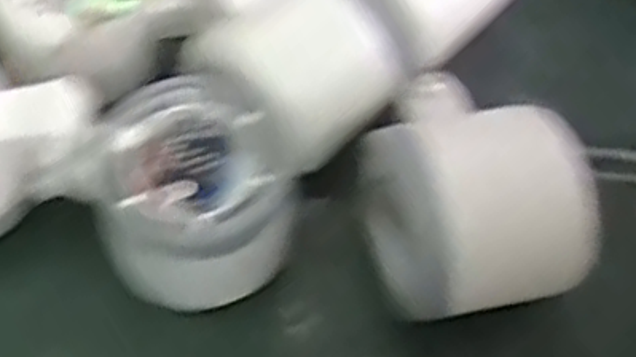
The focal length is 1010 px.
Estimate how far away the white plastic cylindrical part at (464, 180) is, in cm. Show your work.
Opposite edges: (440, 71), (440, 319)
Real size ~ 7.7 cm
Size in the image = 319 - 71 = 248 px
Depth = focal length * real size / size in the image = 1010 * 7.7 / 248 = 31.4 cm
